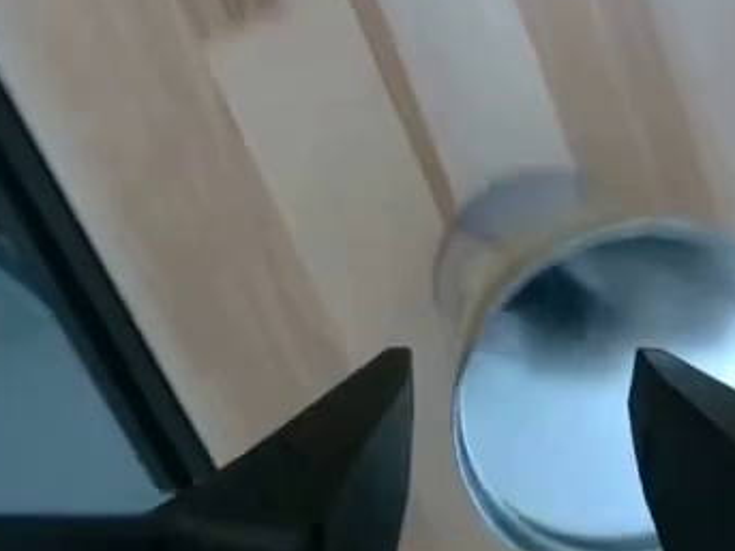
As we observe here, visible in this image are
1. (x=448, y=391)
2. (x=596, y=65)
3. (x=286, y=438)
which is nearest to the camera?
(x=286, y=438)

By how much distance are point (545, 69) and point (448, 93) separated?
0.093ft

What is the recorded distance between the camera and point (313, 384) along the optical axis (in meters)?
0.216

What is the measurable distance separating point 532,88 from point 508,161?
0.022 m

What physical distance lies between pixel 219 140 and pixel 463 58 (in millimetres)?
74

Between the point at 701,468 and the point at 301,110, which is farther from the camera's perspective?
the point at 301,110

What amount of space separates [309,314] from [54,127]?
0.090 m

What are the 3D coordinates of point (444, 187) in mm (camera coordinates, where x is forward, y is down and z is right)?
(200, -26, 23)

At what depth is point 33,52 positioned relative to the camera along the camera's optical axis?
0.683 feet

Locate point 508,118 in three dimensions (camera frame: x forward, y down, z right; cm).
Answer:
(19.4, -4.5, 4.1)

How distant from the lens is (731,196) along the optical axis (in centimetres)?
18.9

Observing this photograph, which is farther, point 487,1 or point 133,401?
point 133,401

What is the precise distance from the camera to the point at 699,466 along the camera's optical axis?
0.077 m

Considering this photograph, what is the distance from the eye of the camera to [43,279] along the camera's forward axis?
221mm

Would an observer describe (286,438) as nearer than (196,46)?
Yes

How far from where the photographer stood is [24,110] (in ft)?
0.695

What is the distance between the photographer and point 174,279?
0.707ft

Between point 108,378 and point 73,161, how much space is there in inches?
2.57

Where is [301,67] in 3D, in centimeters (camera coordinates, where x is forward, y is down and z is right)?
(19.9, -5.9, -1.8)

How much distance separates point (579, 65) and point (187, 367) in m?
0.147

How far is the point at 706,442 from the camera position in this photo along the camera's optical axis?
0.076 m

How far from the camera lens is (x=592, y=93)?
0.622 ft

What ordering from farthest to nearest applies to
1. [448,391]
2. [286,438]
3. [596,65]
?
1. [448,391]
2. [596,65]
3. [286,438]
